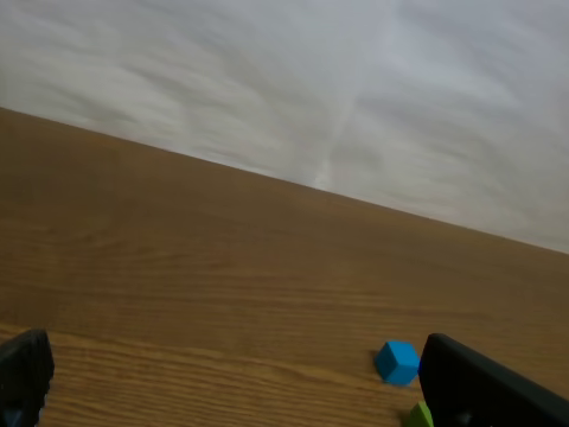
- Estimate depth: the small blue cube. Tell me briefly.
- 33.5 centimetres, roughly.
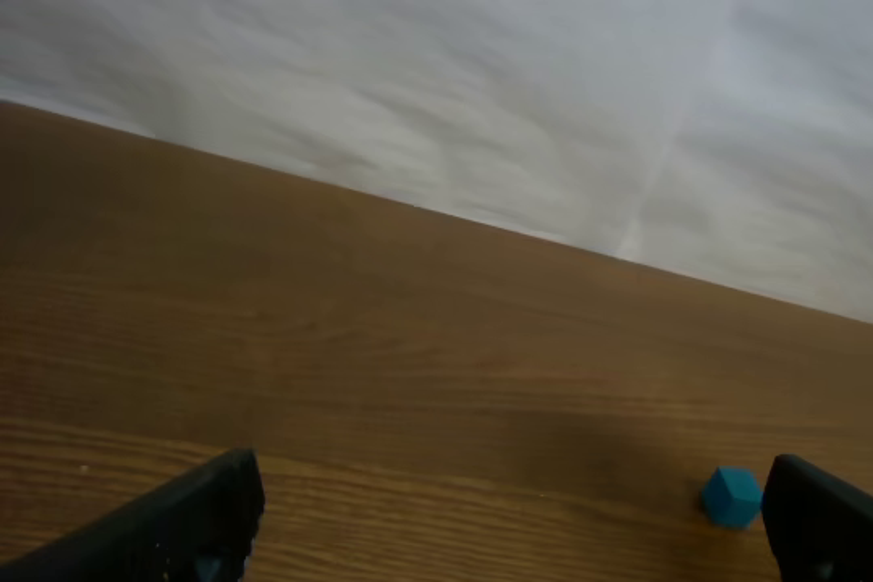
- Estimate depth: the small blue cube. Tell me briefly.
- 33.6 centimetres, roughly.
